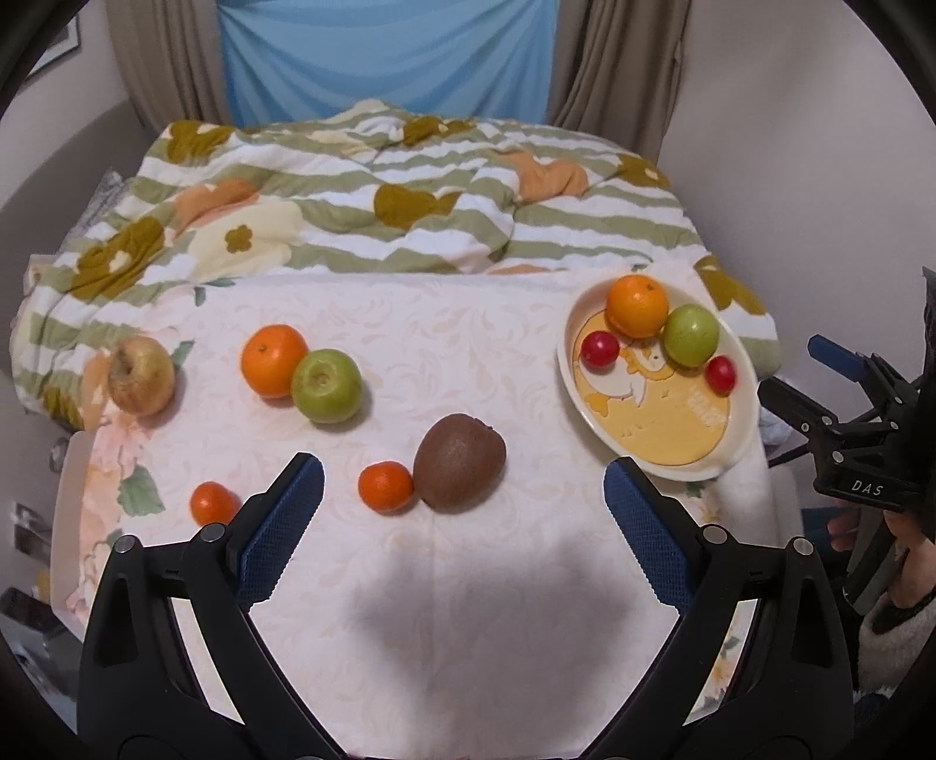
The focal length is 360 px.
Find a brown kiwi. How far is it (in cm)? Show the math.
Pixel: (463, 455)
Edges: (429, 505), (484, 423)
Size in pixels = sqrt((484 - 429)**2 + (505 - 423)**2) = 99 px
Physical size ~ 6.2 cm
Distance from the camera = focal length * physical size / size in pixels = 360 * 6.2 / 99 = 22.5 cm
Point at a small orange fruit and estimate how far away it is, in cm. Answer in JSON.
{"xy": [274, 349], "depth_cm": 23.9}
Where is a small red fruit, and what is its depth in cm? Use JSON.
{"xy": [719, 370], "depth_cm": 26.4}
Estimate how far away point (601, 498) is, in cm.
23.2
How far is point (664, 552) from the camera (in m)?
0.067
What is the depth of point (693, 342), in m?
0.261
